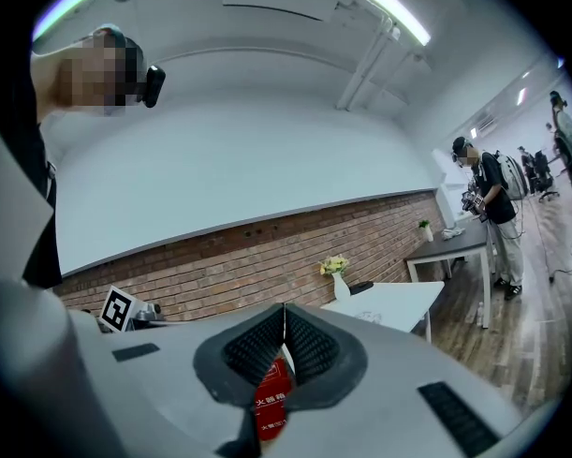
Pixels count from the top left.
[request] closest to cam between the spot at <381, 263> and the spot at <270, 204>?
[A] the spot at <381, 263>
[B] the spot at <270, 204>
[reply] [B] the spot at <270, 204>
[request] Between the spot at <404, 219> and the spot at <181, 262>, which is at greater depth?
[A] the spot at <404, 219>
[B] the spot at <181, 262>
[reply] [A] the spot at <404, 219>
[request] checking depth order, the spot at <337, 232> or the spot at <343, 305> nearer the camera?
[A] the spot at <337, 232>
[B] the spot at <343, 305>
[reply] [B] the spot at <343, 305>
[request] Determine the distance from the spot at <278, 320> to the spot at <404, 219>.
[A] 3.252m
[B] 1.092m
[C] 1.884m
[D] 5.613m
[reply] [C] 1.884m
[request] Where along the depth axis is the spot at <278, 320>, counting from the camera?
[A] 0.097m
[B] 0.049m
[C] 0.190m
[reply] [A] 0.097m
